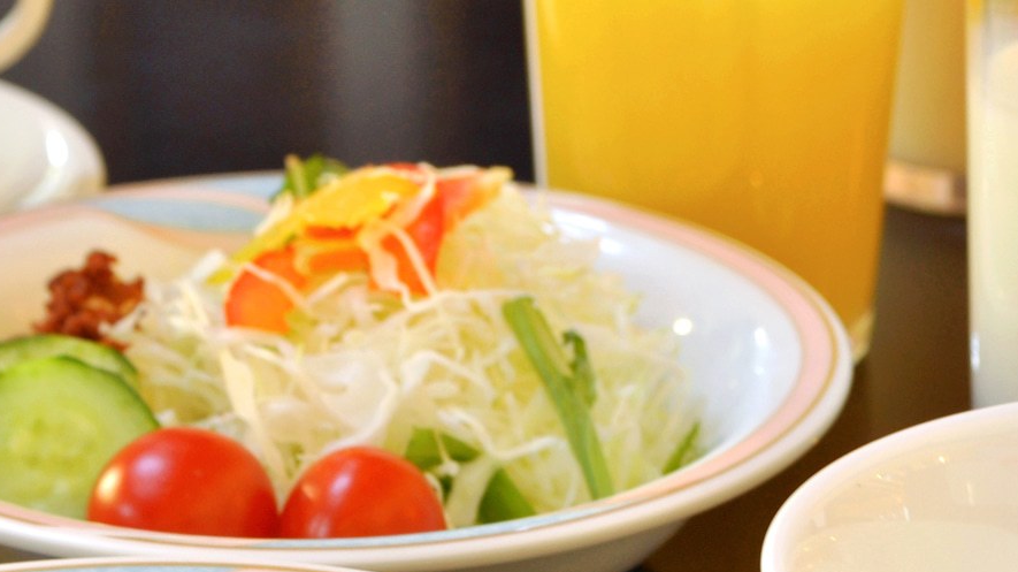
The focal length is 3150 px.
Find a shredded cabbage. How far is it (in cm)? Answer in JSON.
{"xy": [426, 367], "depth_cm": 51.6}
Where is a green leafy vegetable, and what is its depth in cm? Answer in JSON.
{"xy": [564, 386], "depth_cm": 51.1}
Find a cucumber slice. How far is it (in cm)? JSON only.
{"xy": [48, 432], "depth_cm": 49.6}
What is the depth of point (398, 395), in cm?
51.0
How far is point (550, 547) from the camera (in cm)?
43.5
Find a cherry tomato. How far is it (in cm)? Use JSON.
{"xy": [184, 485], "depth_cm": 47.1}
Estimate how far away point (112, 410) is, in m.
0.504
